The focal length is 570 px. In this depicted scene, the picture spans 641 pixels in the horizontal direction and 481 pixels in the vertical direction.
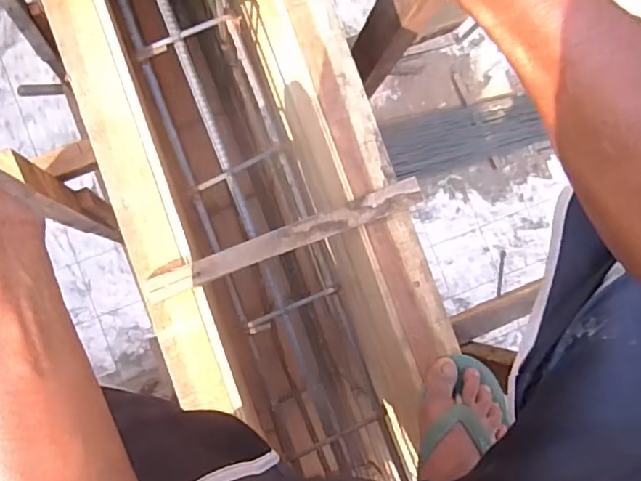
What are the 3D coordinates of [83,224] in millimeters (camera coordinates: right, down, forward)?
(-513, -35, 1203)

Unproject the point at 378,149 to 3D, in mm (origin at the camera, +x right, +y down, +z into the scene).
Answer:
(71, -112, 709)

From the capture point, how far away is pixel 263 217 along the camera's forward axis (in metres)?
1.05

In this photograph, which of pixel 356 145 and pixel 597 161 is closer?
pixel 597 161

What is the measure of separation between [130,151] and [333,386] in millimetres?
580

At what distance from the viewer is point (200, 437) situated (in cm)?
39.9

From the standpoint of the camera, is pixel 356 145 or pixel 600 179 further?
pixel 356 145

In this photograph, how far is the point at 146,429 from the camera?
1.207 ft

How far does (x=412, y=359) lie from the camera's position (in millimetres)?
700

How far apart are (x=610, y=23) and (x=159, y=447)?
350mm

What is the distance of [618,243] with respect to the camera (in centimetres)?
30.8

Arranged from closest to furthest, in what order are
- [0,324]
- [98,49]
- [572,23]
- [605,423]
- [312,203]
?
[0,324] < [572,23] < [605,423] < [98,49] < [312,203]

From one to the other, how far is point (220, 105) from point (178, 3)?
0.20 m

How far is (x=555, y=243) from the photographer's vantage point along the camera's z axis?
0.50 m

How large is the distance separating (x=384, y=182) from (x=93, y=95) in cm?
36.3

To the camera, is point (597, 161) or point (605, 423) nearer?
point (597, 161)

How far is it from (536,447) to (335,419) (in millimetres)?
628

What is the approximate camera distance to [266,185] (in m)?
1.03

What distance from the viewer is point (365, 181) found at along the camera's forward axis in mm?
701

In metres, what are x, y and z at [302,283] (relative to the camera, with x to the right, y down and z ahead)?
(-0.034, 0.078, 1.047)

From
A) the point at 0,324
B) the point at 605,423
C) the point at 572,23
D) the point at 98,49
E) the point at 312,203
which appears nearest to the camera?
the point at 0,324

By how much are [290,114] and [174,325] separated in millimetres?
356

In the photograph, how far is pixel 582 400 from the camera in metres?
0.43
